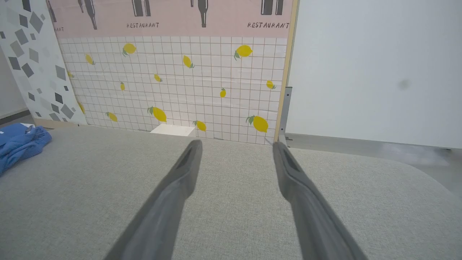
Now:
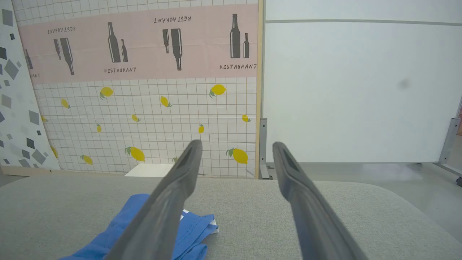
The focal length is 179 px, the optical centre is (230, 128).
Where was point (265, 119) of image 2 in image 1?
[290, 87]
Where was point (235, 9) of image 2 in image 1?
out of view
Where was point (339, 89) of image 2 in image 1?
[379, 59]
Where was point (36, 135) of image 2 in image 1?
[63, 91]
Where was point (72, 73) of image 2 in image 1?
[95, 28]
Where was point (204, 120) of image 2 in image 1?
[227, 84]
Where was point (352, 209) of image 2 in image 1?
[383, 184]
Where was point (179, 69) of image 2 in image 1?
[203, 26]
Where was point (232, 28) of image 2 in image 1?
out of view
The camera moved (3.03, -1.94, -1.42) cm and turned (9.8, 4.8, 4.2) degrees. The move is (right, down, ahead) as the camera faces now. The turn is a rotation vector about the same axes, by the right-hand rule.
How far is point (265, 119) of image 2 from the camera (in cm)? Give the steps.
Same point in image 1: (290, 87)
Lens distortion: small
Corrected for the turn = (290, 87) rotated by (-9.8, -4.8, -4.2) degrees = (271, 115)
Disparity in x = 271 - 265 = 6 px, too small to triangulate
Depth ≈ 101.6 cm
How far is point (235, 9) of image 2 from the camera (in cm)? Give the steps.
Same point in image 1: out of view, so can't triangulate
Depth ≈ 77.9 cm
